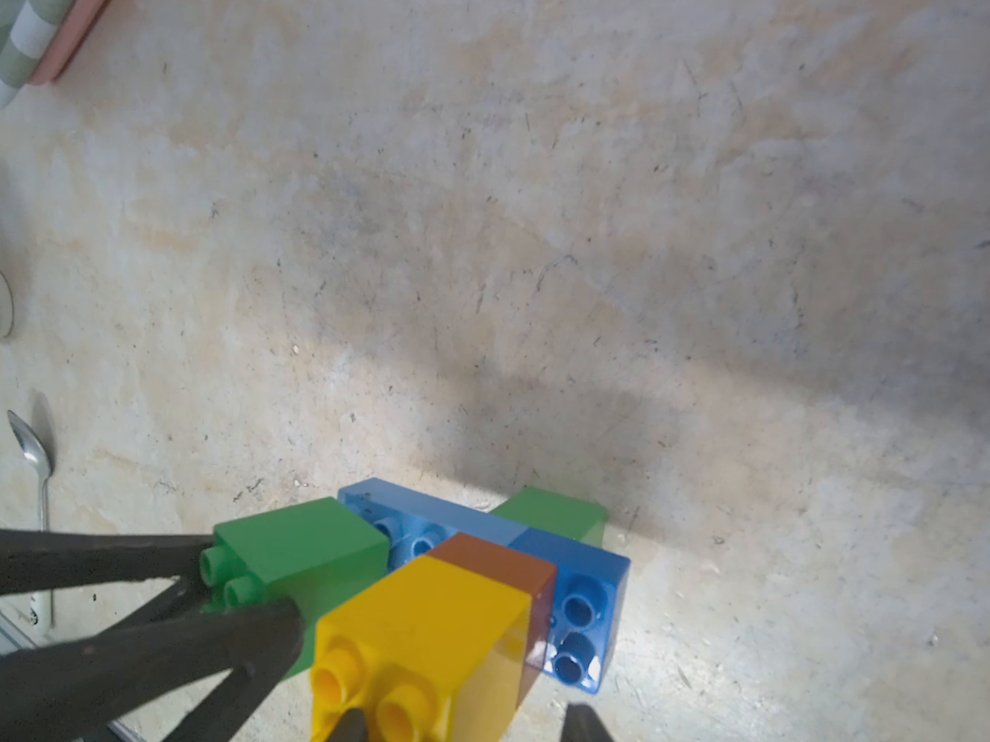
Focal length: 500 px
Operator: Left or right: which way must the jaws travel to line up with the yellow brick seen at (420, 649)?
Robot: Left
